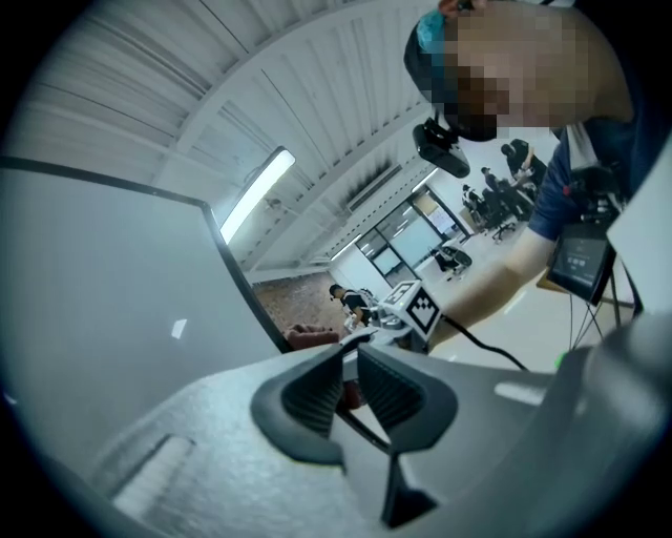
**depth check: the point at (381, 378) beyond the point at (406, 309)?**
no

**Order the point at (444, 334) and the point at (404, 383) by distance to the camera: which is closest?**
The closer one is the point at (404, 383).

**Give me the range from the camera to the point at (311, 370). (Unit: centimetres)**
I'd say 7.5 centimeters.

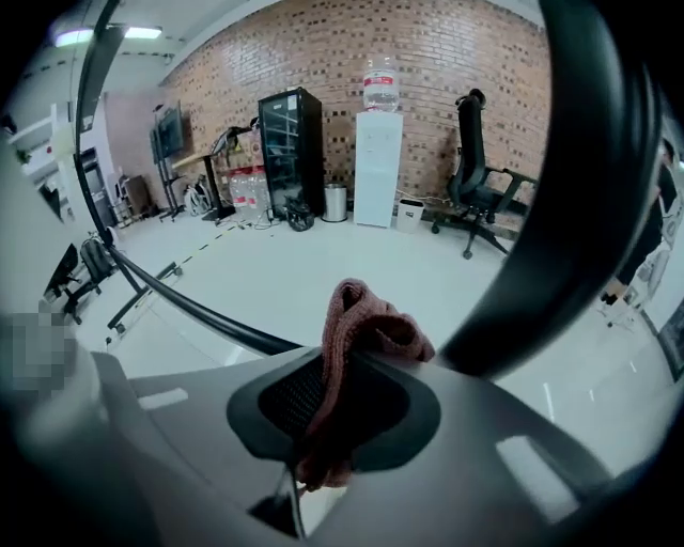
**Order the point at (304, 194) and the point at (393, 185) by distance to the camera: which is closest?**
The closer one is the point at (393, 185).

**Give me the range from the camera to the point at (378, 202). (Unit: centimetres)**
I'd say 101.4 centimeters.

